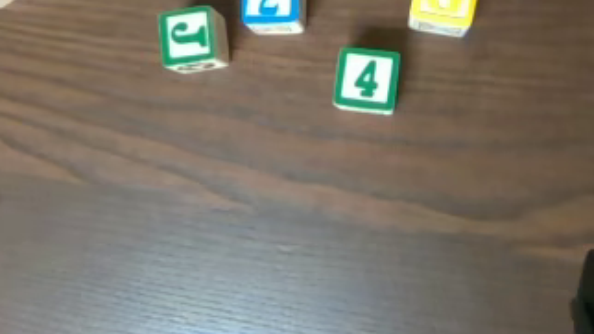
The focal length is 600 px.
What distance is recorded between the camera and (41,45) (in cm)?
35.9

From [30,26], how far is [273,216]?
0.194 meters

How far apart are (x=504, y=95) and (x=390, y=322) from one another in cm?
13.5

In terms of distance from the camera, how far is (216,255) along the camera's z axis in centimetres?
34.6

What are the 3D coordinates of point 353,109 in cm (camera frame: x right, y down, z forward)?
(3.1, -3.2, 33.3)

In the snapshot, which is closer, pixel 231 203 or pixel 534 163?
pixel 534 163

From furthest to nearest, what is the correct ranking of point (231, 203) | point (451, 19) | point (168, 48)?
point (231, 203) → point (168, 48) → point (451, 19)

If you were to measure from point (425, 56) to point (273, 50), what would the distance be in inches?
3.30

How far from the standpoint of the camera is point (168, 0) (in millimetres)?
347

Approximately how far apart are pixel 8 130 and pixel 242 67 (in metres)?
0.155

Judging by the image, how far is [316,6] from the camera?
33.5 cm

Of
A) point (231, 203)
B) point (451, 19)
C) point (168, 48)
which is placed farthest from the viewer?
point (231, 203)

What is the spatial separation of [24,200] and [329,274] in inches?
7.50

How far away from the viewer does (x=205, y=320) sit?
13.69 inches

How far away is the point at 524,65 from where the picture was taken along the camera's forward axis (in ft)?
1.053

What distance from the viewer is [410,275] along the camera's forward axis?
1.089 ft

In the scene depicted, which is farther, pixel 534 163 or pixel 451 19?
pixel 534 163

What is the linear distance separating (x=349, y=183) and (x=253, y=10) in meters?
0.108

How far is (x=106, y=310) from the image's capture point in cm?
35.6

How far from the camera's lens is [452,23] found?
29.6 centimetres

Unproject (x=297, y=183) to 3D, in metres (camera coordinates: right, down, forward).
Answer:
(0.000, 0.009, 0.339)

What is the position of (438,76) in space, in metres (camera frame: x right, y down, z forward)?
(0.076, -0.049, 0.327)

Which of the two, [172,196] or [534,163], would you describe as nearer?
[534,163]
